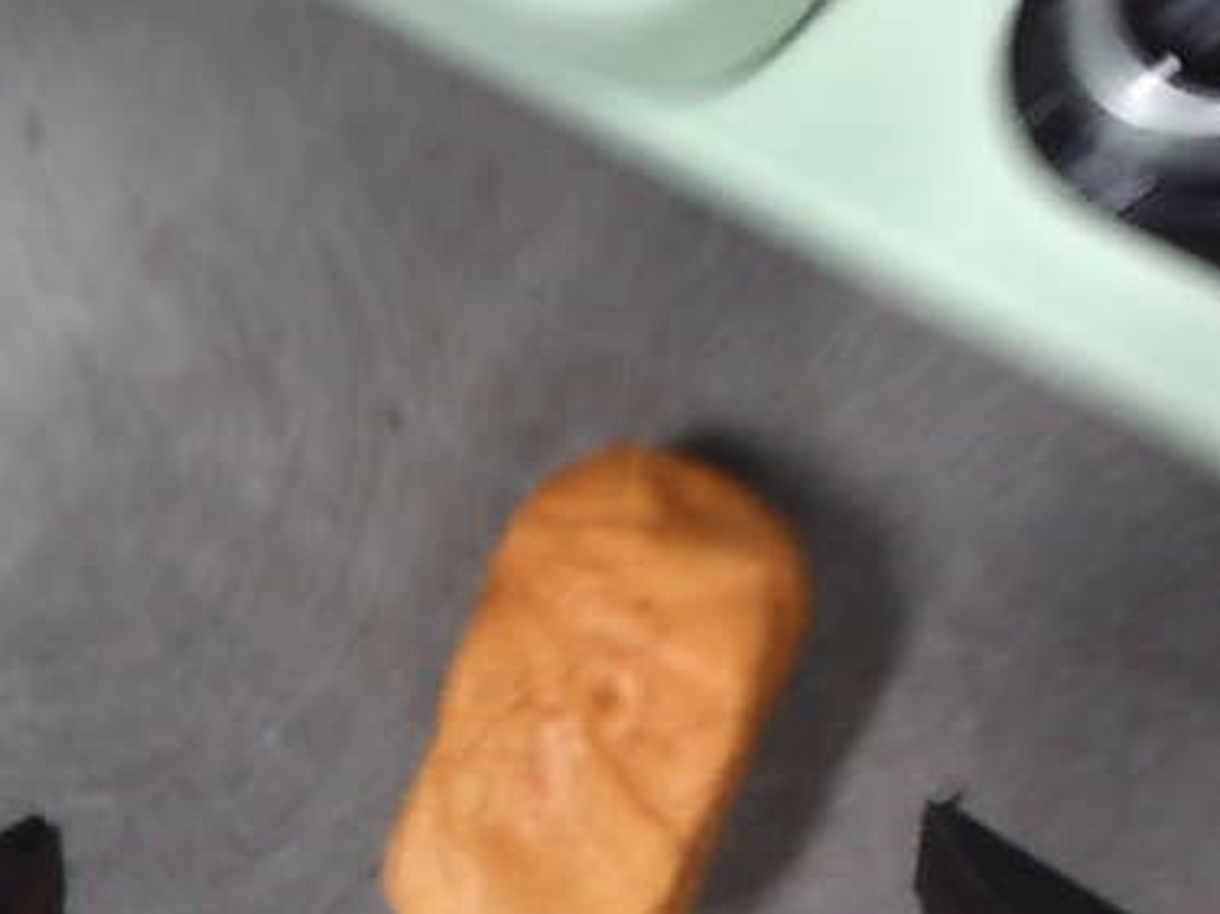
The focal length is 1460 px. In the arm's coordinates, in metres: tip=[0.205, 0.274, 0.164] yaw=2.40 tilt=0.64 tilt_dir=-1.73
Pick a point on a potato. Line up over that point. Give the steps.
Potato: at (626, 658)
Spot straight below the gripper: (800, 801)
Offset right in the image: about -0.017 m
Offset up in the image: about 0.022 m
Image right, in the arm's axes = (cos(yaw), sin(yaw)) = (cos(2.40), sin(2.40)) = (-0.737, 0.675)
Image up, in the arm's axes = (-sin(yaw), cos(yaw)) = (-0.675, -0.737)
Move = offset right * image right + offset up * image up = -0.017 * (-0.737, 0.675) + 0.022 * (-0.675, -0.737) = (-0.002, -0.028) m
Goal = tip + move = (0.205, 0.274) + (-0.002, -0.028) = (0.203, 0.246) m
Distance to move = sqrt((-0.002)^2 + (-0.028)^2) = 0.028 m
Already lined up (within 0.02 m)? 0.028 >= 0.02, so no
